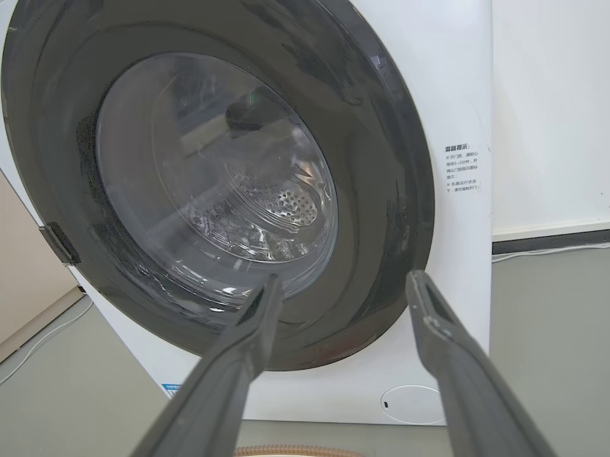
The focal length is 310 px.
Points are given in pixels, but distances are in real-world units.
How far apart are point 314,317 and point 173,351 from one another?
27.5 cm

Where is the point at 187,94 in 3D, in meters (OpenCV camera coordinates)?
(-0.117, -0.135, 0.326)

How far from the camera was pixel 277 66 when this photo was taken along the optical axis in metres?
0.239

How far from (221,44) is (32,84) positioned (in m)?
0.193

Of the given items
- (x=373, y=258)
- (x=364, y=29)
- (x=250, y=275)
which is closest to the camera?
(x=364, y=29)

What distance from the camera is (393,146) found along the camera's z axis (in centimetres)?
24.1

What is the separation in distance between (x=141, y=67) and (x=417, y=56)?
0.792 ft

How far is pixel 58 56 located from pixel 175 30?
0.116 meters

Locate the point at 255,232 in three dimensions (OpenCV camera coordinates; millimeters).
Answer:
(-62, 6, 412)

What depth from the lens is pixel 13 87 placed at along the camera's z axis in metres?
0.304

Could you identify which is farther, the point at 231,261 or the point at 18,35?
the point at 231,261

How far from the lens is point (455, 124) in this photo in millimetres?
238

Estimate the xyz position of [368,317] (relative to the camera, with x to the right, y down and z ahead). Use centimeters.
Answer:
(7.1, 9.8, 33.3)

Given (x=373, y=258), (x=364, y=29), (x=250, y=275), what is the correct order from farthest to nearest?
(x=250, y=275), (x=373, y=258), (x=364, y=29)

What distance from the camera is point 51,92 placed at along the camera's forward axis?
0.992 ft

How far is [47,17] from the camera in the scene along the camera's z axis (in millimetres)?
263

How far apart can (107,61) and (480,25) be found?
12.00 inches

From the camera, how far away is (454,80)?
0.224 m

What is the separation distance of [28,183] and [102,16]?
0.222m

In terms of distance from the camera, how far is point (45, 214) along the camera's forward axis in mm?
391

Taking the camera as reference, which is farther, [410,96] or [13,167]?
[13,167]

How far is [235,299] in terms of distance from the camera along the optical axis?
425 millimetres

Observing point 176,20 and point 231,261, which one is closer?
point 176,20
